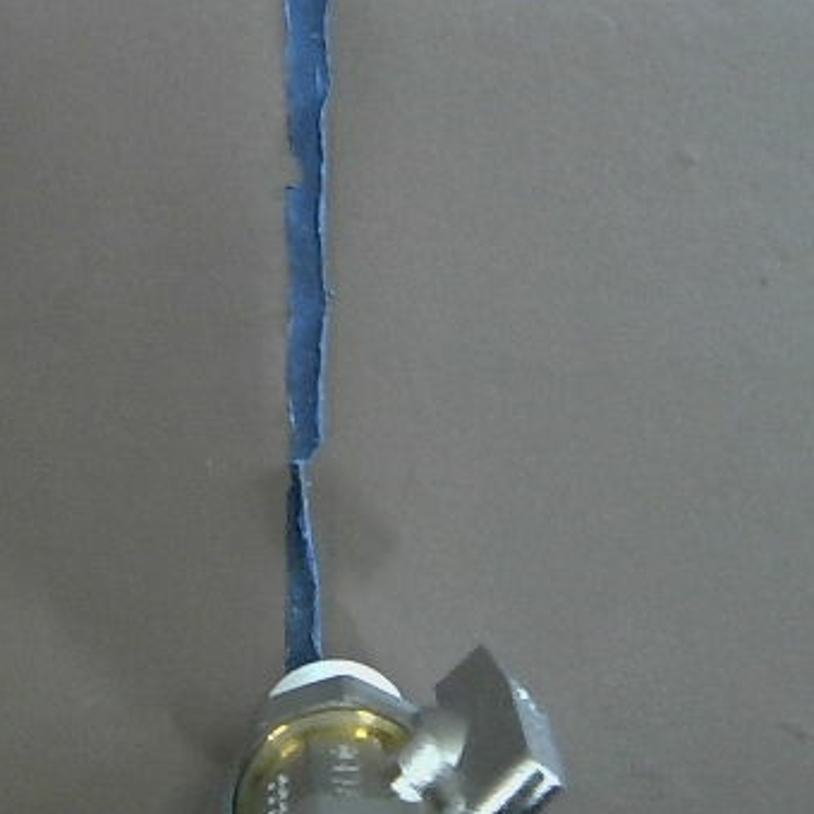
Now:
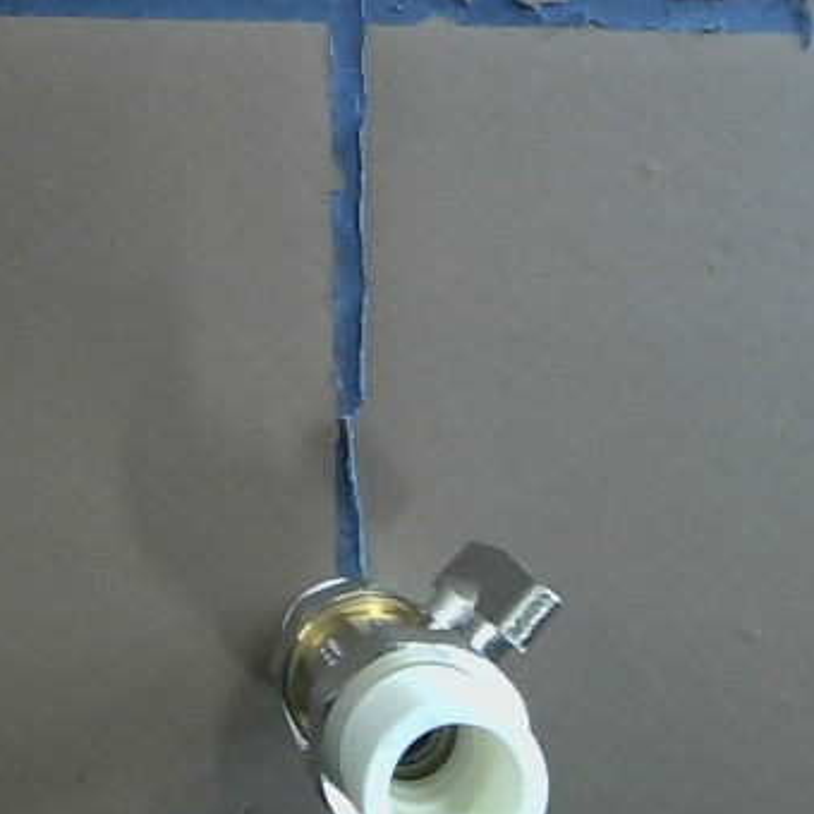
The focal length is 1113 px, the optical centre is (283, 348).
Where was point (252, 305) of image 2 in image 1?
[187, 325]
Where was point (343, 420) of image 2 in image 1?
[296, 465]
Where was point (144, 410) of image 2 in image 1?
[57, 451]
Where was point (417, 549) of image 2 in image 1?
[387, 621]
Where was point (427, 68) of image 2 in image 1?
[406, 32]
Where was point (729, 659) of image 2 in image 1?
[774, 760]
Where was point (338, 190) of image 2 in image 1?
[293, 184]
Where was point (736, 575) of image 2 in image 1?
[786, 659]
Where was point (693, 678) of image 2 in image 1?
[728, 782]
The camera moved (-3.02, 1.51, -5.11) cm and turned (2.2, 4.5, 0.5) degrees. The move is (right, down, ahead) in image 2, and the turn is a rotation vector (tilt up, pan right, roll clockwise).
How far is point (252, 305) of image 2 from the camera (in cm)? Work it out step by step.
Same point in image 1: (187, 325)
Lens distortion: small
With the camera's turn undone = (187, 325) rotated by (-2.2, -4.5, -0.5) degrees = (98, 369)
Disparity in x = 98 − 252 = -154 px
Pixels from centre = 98 − 283 = -185 px
Depth = (focal length × move right − pixels from centre × move ahead) ÷ disparity = (1113 × (-3.02) − (-185) × (-5.11)) ÷ (-154) = (-3361.26 − 945.35) ÷ (-154) = -4306.61 ÷ (-154) = 28.0 cm
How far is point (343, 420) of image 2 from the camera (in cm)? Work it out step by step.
Same point in image 1: (296, 465)
Lens distortion: small
With the camera's turn undone = (296, 465) rotated by (-2.2, -4.5, -0.5) degrees = (210, 509)
Disparity in x = 210 − 343 = -133 px
Pixels from centre = 210 − 283 = -73 px
Depth = (focal length × move right − pixels from centre × move ahead) ÷ disparity = (1113 × (-3.02) − (-73) × (-5.11)) ÷ (-133) = (-3361.26 − 373.03) ÷ (-133) = -3734.29 ÷ (-133) = 28.1 cm
